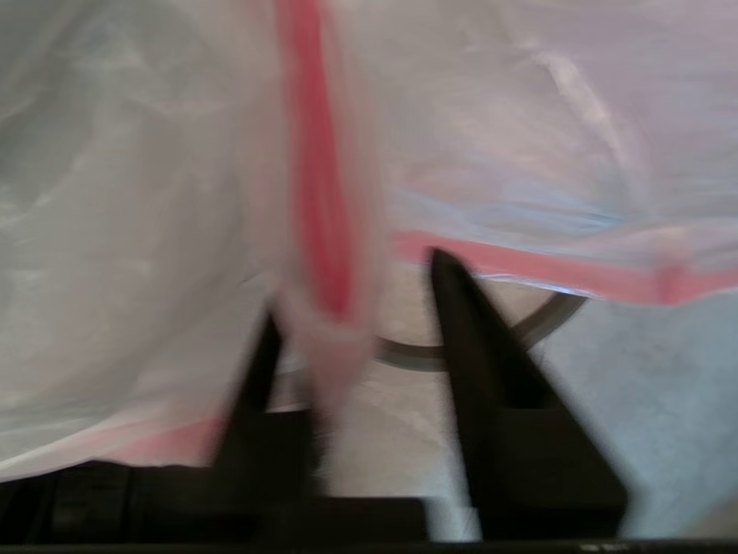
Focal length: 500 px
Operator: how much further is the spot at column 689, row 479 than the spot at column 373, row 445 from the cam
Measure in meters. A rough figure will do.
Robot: About 0.09 m further away.
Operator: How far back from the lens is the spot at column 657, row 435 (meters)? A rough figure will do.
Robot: 0.59 m.
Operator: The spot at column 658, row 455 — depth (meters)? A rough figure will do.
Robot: Somewhere near 0.61 m.
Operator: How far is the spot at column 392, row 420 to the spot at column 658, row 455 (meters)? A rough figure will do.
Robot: I'd say 0.33 m.
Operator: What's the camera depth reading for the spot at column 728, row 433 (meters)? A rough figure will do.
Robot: Somewhere near 0.61 m.
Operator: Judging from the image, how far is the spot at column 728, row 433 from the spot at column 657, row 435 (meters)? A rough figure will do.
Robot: It's about 0.09 m.
